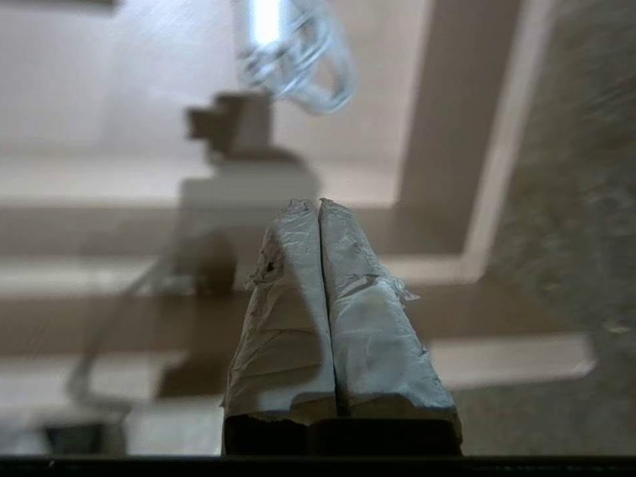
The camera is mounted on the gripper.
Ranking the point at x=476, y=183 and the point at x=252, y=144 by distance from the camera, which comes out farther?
I think the point at x=252, y=144.
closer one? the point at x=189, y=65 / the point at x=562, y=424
The closer one is the point at x=189, y=65.
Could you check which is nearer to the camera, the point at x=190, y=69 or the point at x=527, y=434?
It's the point at x=190, y=69.
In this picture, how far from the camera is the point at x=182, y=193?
Close to 36.5 centimetres.
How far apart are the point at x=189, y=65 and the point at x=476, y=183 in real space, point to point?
Around 23.3 centimetres, point to point.
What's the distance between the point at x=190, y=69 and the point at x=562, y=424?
Roughly 43.7 centimetres in a straight line.
